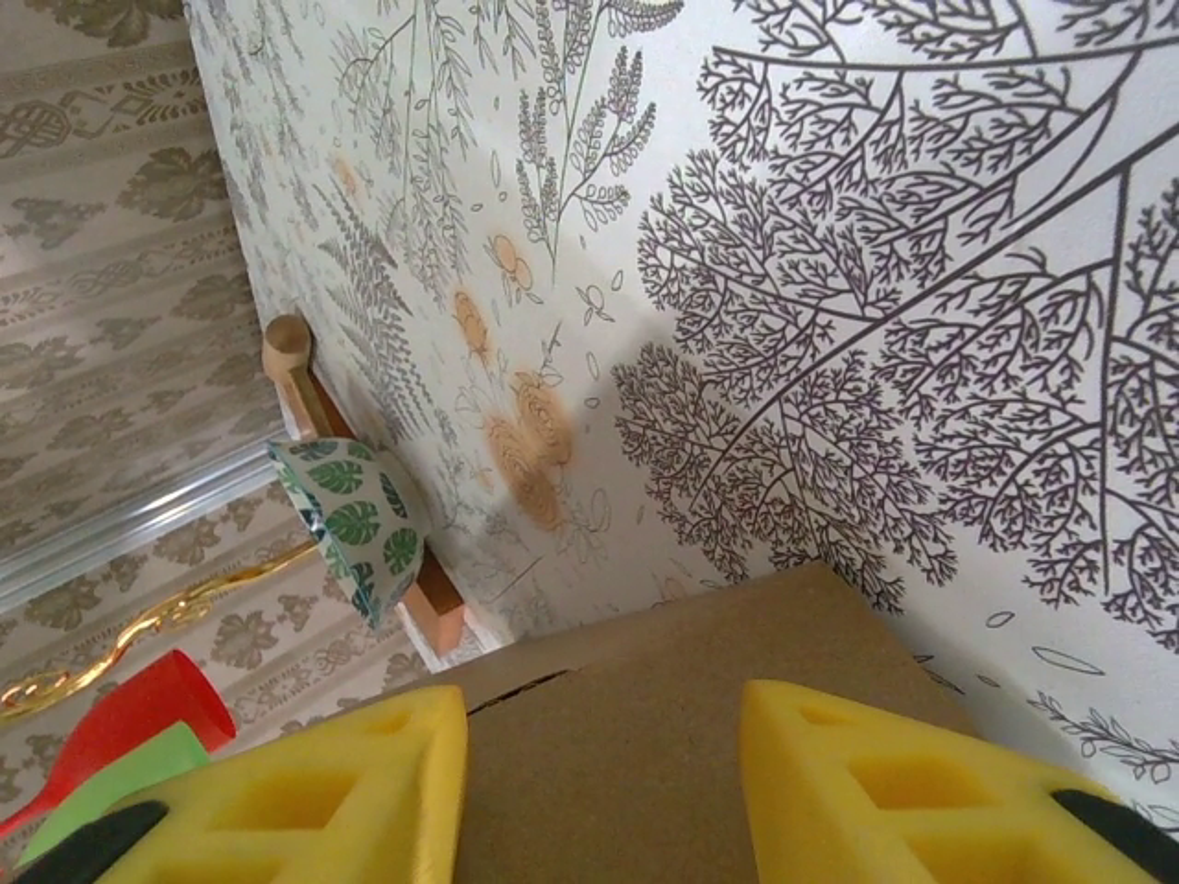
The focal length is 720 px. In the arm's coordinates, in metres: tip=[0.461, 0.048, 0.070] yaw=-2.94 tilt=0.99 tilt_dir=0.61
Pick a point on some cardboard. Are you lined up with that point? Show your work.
Cardboard: at (603, 778)
Spot straight below the gripper: (881, 513)
Error right in the picture ≈ 0.001 m
Error up in the picture ≈ -0.015 m
Picture right, in the arm's axes = (cos(yaw), sin(yaw)) = (cos(-2.94), sin(-2.94)) = (-0.980, -0.200)
Picture up, in the arm's axes = (-sin(yaw), cos(yaw)) = (0.200, -0.980)
Move = error right × picture right + error up × picture up = 0.001 × (-0.980, -0.200) + (-0.015) × (0.200, -0.980) = (-0.004, 0.014) m
Target = tip + move = (0.461, 0.048) + (-0.004, 0.014) = (0.457, 0.062) m
Length of the move = √((-0.004)² + 0.014²) = 0.015 m
Lined up (within 0.02 m)? 0.015 < 0.02, so yes
